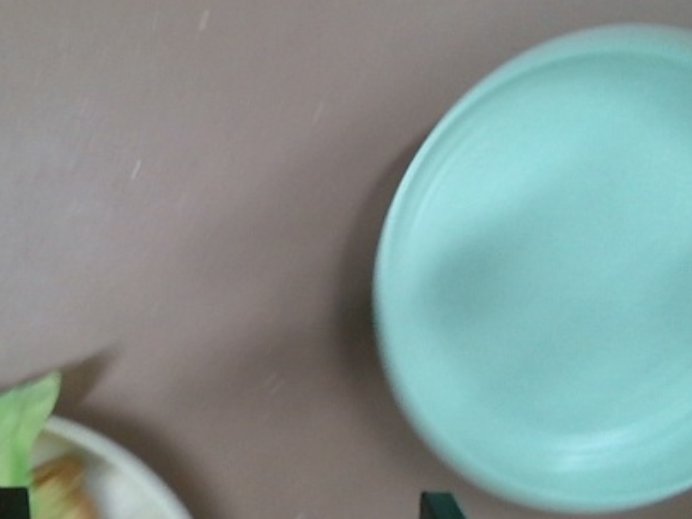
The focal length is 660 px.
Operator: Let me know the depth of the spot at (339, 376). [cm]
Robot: Its depth is about 30.0 centimeters.
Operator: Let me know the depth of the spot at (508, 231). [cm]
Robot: Its depth is about 29.8 centimeters.
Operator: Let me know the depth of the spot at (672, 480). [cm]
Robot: Its depth is about 30.2 centimeters.
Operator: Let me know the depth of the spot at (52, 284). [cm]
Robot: Its depth is about 27.8 centimeters.
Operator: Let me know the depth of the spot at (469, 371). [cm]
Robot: Its depth is about 29.9 centimeters.
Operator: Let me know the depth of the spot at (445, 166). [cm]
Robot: Its depth is about 28.4 centimeters.
